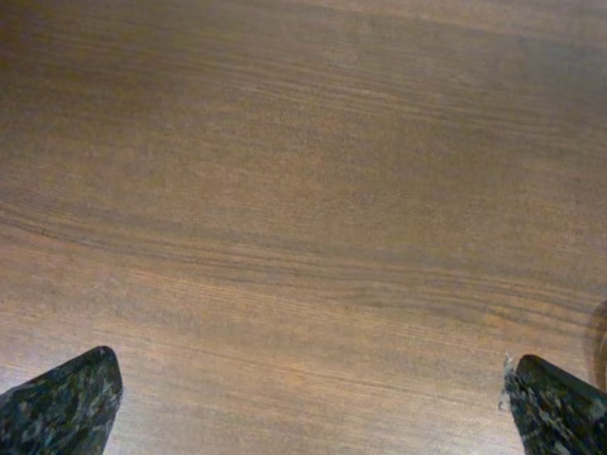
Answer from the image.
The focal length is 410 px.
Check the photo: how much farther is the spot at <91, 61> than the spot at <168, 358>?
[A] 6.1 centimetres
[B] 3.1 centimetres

A

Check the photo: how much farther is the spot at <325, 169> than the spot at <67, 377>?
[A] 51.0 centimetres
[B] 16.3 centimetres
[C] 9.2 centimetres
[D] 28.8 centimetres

D

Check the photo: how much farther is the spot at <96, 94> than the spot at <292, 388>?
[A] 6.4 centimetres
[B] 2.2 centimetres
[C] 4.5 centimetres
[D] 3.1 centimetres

A

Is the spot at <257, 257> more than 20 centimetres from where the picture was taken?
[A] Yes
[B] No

A

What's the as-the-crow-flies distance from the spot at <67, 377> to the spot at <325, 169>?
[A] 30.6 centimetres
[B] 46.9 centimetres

A

